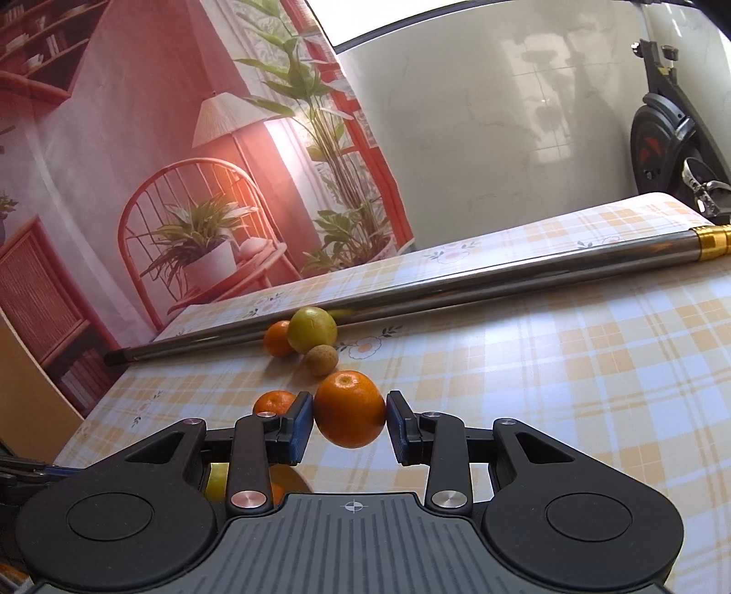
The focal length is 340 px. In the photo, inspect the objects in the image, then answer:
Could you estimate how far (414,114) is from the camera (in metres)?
1.10

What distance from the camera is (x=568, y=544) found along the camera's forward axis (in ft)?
0.13

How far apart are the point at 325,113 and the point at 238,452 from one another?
1.10m

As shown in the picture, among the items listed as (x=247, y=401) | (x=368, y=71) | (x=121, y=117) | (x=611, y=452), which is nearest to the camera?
(x=611, y=452)

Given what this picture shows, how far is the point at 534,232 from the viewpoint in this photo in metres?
0.35

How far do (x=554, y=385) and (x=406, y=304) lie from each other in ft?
0.51

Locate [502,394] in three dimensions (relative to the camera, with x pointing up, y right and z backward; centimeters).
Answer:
(-4.7, 9.7, -19.9)

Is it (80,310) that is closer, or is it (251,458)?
(251,458)

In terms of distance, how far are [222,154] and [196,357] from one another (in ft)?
1.96

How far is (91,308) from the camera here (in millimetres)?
633

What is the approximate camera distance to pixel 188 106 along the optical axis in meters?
0.68

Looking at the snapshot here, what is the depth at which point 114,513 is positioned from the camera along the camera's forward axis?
4.4cm

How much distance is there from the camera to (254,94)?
0.79 m

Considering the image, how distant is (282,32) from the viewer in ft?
2.56

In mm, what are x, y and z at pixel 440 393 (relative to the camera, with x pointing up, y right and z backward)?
(-50, 61, -224)

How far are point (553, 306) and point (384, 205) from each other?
98.1 centimetres
